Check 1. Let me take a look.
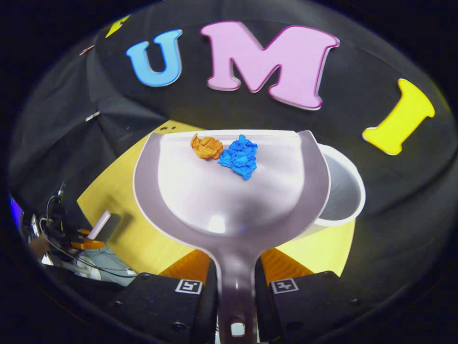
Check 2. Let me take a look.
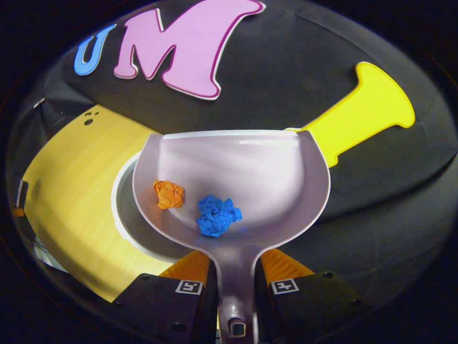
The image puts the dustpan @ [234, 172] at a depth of 17.4 cm.
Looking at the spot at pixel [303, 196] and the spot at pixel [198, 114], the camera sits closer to the spot at pixel [303, 196].
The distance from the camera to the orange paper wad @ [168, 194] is 16.1 cm.
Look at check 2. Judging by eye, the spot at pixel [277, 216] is 15.2 cm from the camera.
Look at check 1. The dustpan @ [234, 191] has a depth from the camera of 16.5 cm.
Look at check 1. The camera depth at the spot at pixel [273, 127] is 35.5 cm.
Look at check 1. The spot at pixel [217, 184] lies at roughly 16.9 cm from the camera.
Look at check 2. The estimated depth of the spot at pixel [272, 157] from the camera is 17.5 cm.
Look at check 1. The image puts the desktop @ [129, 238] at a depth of 30.8 cm.
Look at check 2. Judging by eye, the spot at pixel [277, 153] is 17.6 cm from the camera.
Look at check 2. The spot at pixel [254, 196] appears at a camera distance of 16.4 cm.
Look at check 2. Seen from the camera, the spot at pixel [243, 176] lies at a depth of 17.2 cm.
